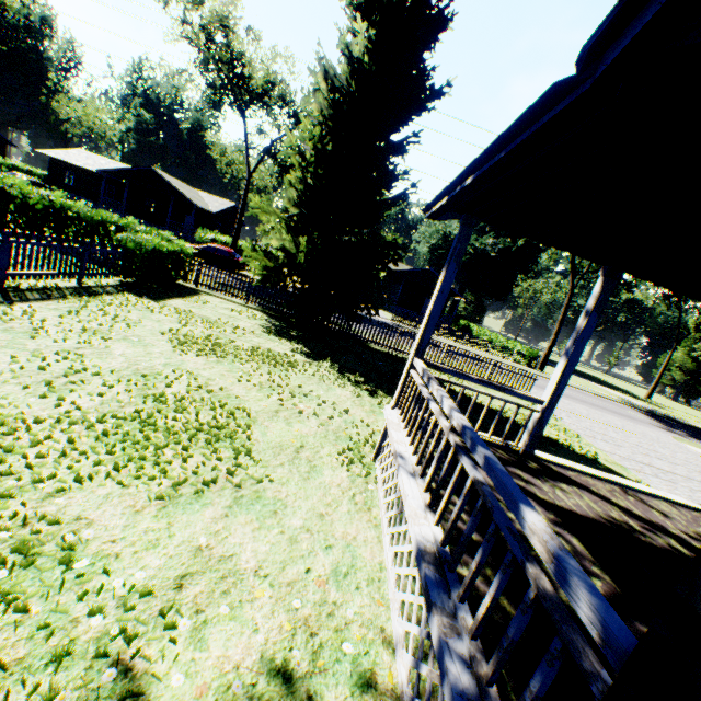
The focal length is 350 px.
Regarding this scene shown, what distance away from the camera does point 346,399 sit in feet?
29.7

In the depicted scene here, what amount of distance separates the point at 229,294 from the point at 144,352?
32.3ft

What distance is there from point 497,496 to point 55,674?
4.43m

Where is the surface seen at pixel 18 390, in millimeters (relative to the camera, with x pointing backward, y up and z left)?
(-4961, -566, 4705)

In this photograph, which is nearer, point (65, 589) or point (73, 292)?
point (65, 589)

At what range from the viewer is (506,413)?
1334 centimetres

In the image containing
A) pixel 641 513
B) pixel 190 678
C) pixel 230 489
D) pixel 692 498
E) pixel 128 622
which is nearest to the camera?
pixel 190 678

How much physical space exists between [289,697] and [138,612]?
1.34 metres

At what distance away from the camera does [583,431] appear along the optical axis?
14891 mm

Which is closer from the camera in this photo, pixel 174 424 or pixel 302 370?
pixel 174 424

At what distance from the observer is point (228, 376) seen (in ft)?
26.0

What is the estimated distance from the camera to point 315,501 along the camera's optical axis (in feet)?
15.8

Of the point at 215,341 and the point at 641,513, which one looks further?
the point at 215,341

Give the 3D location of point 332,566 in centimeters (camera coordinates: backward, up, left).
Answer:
(-385, -238, 20)

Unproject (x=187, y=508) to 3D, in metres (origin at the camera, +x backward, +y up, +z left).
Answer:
(-3.95, -1.79, 1.83)

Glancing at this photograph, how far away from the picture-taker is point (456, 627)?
7.74ft

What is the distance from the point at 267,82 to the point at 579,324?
3411cm

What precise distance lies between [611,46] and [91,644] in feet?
15.8

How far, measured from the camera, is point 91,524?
339 centimetres

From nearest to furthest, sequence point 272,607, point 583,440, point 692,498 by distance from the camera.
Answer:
point 272,607 → point 692,498 → point 583,440

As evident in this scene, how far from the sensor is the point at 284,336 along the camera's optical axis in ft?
43.6

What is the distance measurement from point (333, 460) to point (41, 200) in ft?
58.3

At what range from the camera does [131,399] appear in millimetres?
5598
